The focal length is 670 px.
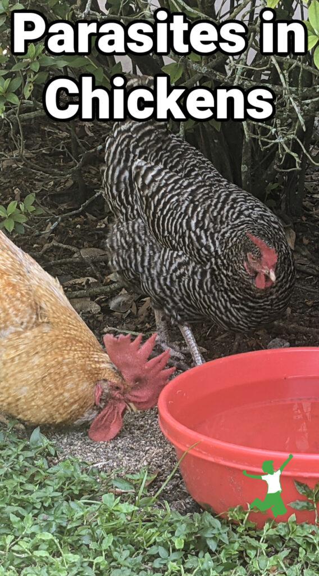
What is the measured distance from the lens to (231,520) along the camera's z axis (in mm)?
2420

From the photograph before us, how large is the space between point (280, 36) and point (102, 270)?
2284 millimetres

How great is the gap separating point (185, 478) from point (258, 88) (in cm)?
240

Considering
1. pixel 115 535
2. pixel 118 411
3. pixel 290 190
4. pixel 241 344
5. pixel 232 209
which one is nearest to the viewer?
pixel 115 535

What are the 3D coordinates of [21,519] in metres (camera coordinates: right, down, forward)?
(-0.51, 0.85, 2.47)

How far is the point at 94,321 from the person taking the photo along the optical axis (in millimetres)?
4711

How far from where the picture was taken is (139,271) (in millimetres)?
4004

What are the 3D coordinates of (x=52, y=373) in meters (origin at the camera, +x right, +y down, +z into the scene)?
(-0.48, 0.38, 3.04)

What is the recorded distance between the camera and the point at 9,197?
580 cm

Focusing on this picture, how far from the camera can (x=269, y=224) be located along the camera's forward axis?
3635 millimetres

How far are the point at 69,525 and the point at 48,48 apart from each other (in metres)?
2.75

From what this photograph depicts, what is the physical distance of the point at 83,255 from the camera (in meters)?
5.32

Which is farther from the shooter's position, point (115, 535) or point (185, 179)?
point (185, 179)

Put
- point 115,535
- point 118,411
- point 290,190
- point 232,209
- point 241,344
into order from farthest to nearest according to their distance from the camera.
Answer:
point 290,190 → point 241,344 → point 232,209 → point 118,411 → point 115,535

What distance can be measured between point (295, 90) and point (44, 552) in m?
2.65

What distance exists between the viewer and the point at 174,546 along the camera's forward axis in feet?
7.73

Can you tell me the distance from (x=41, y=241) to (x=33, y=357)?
8.20 feet

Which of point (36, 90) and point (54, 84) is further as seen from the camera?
point (36, 90)

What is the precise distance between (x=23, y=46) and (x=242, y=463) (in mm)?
2802

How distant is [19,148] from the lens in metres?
5.33

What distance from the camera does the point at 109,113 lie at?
14.2 feet

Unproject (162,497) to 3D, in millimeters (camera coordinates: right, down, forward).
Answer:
(13, 866, 2783)

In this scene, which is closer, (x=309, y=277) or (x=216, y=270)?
(x=216, y=270)
